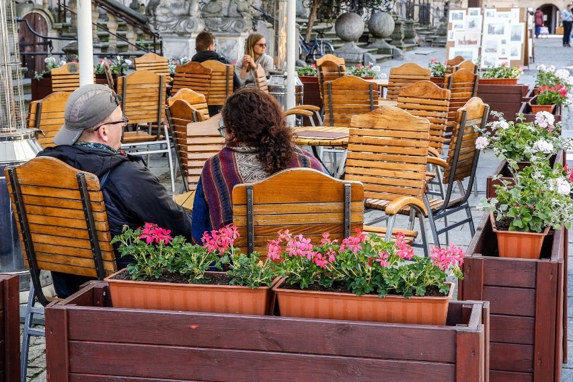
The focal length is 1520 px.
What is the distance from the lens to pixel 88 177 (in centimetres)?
506

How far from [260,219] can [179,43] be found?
18411 millimetres

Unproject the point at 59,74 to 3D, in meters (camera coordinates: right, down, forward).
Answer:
(-2.28, -1.17, 15.23)

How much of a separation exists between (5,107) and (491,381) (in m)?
3.54

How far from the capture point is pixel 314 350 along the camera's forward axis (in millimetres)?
3579

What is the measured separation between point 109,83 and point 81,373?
12.4 meters

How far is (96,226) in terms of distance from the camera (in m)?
5.21

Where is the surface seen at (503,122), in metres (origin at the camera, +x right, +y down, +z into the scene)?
(1.03, -0.33, 7.24)

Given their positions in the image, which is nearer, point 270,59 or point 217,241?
point 217,241

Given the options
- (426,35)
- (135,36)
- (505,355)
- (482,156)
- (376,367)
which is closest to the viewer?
(376,367)

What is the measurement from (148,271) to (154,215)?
61.4 inches

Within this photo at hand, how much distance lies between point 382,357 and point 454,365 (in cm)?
17

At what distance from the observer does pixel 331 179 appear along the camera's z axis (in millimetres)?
5049

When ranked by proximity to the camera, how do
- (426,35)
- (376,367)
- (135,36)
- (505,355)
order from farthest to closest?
(426,35) > (135,36) > (505,355) > (376,367)

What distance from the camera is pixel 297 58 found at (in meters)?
32.5

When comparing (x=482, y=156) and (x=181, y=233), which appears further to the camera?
(x=482, y=156)

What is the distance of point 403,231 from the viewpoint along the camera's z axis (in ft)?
25.2

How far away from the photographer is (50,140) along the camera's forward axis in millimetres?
10628

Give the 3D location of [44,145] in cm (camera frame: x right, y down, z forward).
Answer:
(-170, -32, 1067)

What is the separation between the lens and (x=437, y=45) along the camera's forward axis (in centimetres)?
4912

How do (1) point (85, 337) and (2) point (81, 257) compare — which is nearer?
(1) point (85, 337)

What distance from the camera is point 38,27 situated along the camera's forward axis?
1191 inches

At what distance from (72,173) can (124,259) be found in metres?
0.57
